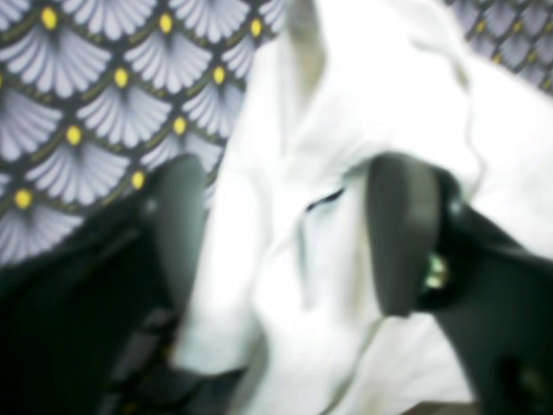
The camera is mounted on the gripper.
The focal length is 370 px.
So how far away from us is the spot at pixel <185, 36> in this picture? Roughly 14.9 centimeters from the viewpoint.
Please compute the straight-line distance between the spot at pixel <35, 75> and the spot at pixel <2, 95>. That's roughly 1.2 centimeters.
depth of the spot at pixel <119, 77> I'd estimate 14.2 centimeters.
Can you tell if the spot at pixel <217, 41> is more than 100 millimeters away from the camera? Yep.
